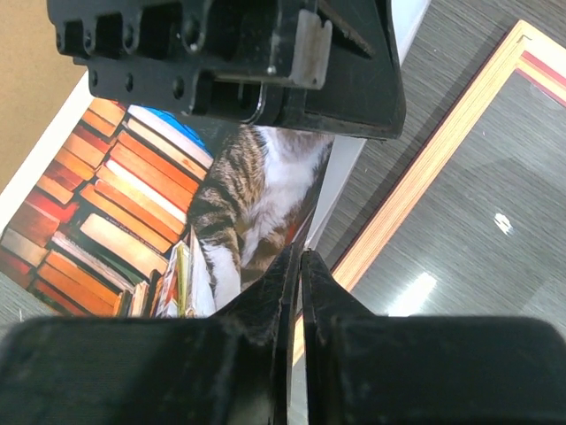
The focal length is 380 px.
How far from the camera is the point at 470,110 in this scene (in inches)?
10.35

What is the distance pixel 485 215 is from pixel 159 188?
242 mm

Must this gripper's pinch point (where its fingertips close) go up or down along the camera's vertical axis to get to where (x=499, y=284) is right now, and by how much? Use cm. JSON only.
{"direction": "down", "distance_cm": 3.6}

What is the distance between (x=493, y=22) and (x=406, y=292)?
20.4 cm

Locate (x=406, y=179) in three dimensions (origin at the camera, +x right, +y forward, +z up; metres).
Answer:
(0.089, 0.271, 0.024)

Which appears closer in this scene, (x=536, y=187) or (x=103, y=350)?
(x=103, y=350)

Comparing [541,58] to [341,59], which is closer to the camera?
[341,59]

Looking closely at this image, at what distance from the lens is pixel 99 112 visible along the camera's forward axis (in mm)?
300

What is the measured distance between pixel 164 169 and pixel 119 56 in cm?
21.5

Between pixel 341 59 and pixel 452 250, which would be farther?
pixel 452 250

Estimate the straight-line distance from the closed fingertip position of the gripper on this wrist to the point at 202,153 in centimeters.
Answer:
15.9

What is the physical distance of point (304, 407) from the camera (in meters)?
0.29

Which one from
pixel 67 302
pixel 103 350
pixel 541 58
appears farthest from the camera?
pixel 67 302

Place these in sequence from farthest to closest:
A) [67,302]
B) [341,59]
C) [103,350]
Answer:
1. [67,302]
2. [341,59]
3. [103,350]

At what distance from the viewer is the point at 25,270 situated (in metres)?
0.32

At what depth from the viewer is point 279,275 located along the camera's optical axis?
0.11m

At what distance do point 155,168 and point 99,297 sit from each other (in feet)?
0.36

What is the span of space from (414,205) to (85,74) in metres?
0.27

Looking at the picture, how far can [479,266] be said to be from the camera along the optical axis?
271 mm

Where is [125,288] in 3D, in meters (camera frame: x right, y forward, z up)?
(-0.121, 0.302, -0.058)

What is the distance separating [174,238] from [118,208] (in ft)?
0.17

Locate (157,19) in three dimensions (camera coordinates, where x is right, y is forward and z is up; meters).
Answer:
(-0.020, 0.064, 0.032)

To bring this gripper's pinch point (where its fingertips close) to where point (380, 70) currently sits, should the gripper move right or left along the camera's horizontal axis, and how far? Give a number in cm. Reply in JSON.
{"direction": "right", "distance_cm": 2.3}

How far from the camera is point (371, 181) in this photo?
0.28 metres

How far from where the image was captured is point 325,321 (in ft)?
0.26

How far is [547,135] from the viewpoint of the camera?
0.26 meters

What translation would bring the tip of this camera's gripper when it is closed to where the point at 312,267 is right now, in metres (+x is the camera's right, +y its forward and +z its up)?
(0.003, -0.030, 0.000)
